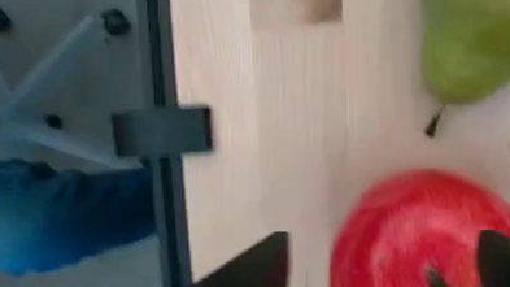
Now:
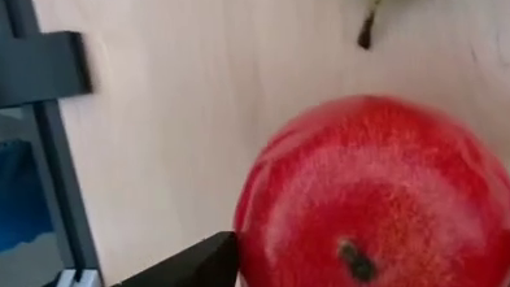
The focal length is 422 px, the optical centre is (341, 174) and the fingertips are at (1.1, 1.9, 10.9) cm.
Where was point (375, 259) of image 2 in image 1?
[447, 281]
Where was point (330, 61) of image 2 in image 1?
[402, 142]
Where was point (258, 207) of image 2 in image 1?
[367, 237]
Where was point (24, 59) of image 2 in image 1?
[163, 123]
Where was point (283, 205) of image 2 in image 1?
[388, 238]
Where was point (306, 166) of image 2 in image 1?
[405, 214]
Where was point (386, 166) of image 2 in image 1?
[459, 221]
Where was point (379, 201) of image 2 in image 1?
[454, 243]
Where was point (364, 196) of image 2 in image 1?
[444, 239]
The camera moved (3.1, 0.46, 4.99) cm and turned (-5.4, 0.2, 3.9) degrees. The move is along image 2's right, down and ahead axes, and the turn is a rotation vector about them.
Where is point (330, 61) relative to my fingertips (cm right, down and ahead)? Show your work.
In image 1: (402, 142)
Lens distortion: small
With the camera's turn undone = (402, 142) rotated by (5.4, -0.2, -3.9) degrees = (398, 98)
Parallax in x = 398 - 330 = 68 px
Pixels from centre = 398 - 341 = 57 px
Depth = (focal length * move right - pixels from centre * move ahead) / parallax = (422 * 3.1 - 57 * 4.99) / 68 = (1308.2 - 284.43) / 68 = 1023.77 / 68 = 15.1 cm
Right of the camera = (x - centre x) * depth / focal length = (330 - 341) * 15.1 / 422 = -0.4 cm
Down from the camera = (y - centre y) * depth / focal length = (61 - 174) * 15.1 / 422 = -4.0 cm
From the fingertips = (right, down, depth) - fingertips = (-0.4, -4.0, 15.1) - (1.1, 1.9, 10.9) = (-1.5, -5.9, 4.2) cm
Between the fingers? no
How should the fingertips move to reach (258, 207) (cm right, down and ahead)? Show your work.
In image 1: (367, 237)
Lens distortion: small
With the camera's turn undone = (367, 237) rotated by (5.4, -0.2, -3.9) degrees = (368, 195)
Parallax in x = 368 - 258 = 110 px
Pixels from centre = 368 - 341 = 27 px
Depth = (focal length * move right - pixels from centre * move ahead) / parallax = (422 * 3.1 - 27 * 4.99) / 110 = (1308.2 - 134.73) / 110 = 1173.47 / 110 = 10.7 cm
Right of the camera = (x - centre x) * depth / focal length = (258 - 341) * 10.7 / 422 = -2.1 cm
Down from the camera = (y - centre y) * depth / focal length = (207 - 174) * 10.7 / 422 = 0.8 cm
From the fingertips = (right, down, depth) - fingertips = (-2.1, 0.8, 10.7) - (1.1, 1.9, 10.9) = (-3.2, -1.1, -0.2) cm
Between the fingers? maybe
